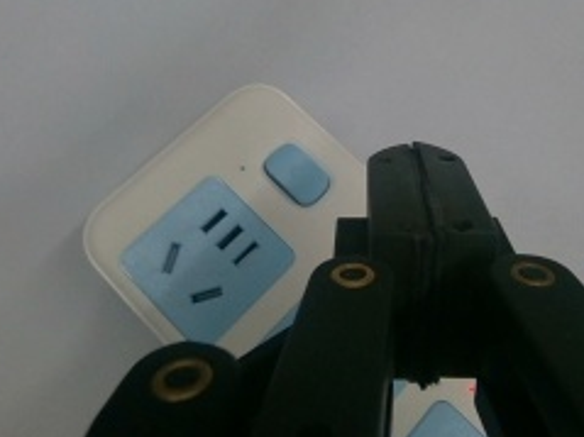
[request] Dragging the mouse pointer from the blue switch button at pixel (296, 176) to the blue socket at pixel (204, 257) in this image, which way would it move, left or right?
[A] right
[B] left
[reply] [B]
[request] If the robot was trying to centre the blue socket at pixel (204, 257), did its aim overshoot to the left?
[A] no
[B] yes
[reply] [A]
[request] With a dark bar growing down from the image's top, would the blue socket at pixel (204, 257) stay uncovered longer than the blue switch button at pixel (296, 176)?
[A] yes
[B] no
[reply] [A]
